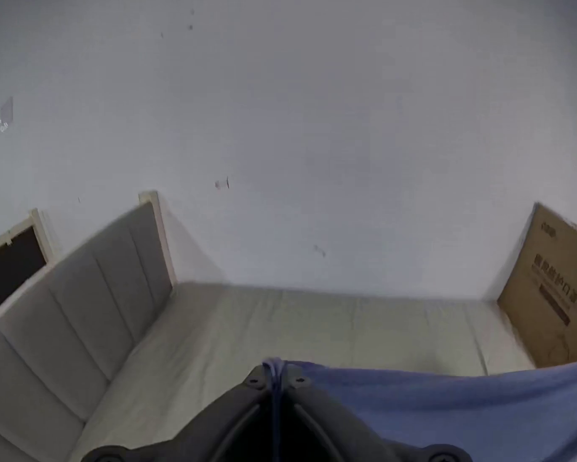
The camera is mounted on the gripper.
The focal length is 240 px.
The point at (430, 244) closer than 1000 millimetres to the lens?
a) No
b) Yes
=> b
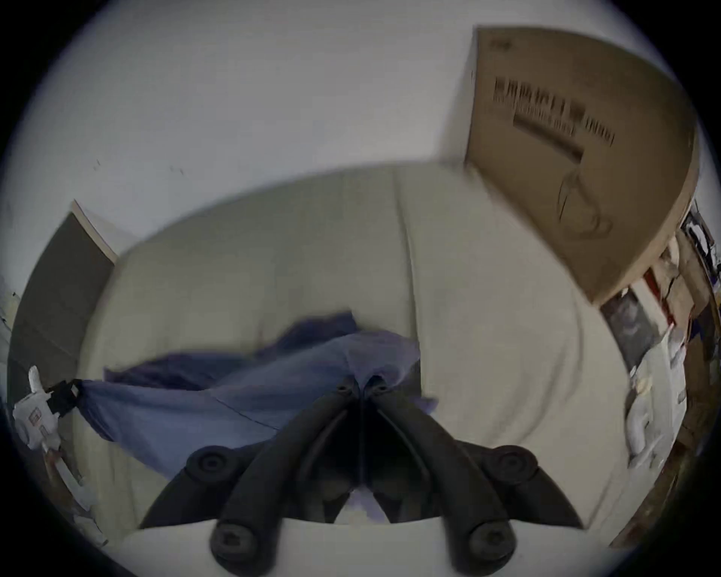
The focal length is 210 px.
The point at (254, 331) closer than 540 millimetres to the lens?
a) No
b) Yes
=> b
